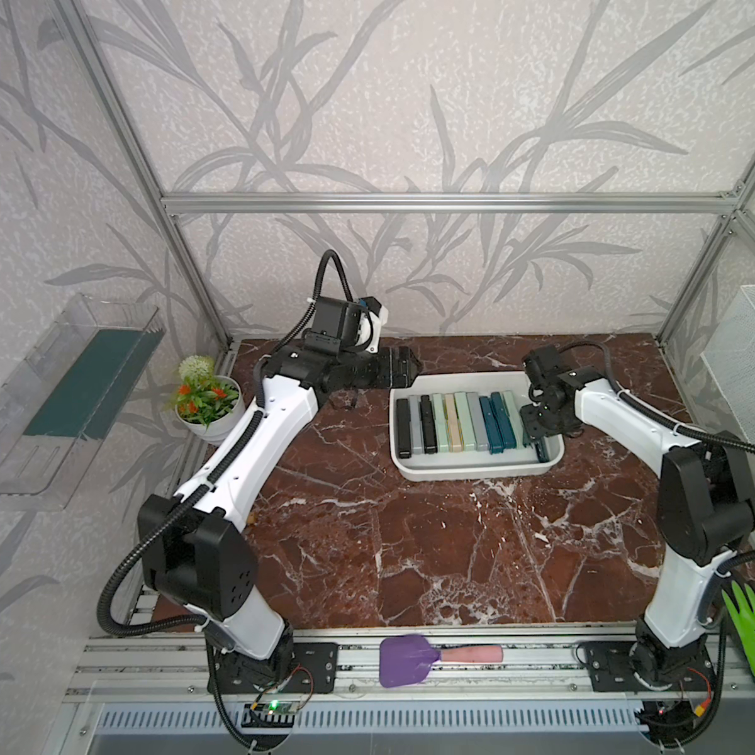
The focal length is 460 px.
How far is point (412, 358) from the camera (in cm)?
73.3
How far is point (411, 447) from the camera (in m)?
0.986
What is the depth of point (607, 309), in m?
1.220
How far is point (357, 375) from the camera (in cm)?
68.1
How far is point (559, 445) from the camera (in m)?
0.945
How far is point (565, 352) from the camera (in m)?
0.863
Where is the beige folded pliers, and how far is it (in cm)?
(455, 441), 99.1 cm
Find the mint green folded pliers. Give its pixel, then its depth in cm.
(441, 435), 99.9 cm
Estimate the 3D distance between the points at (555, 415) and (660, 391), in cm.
51.4
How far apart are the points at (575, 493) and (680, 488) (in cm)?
46.7
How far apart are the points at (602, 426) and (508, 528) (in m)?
0.355
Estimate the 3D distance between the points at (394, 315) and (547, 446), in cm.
51.5
